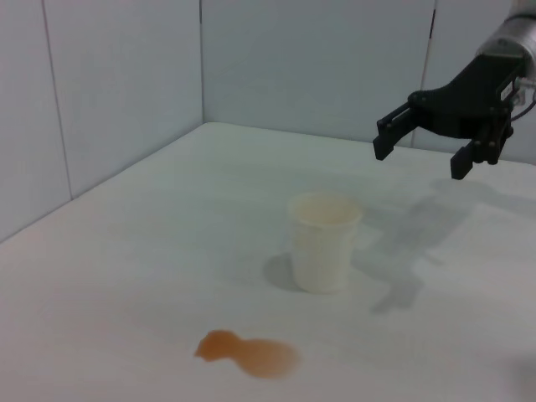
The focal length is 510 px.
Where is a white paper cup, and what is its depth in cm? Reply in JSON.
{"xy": [327, 230], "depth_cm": 45.2}
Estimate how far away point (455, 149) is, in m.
0.878
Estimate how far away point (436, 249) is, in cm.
58.1
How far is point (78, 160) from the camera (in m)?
0.652
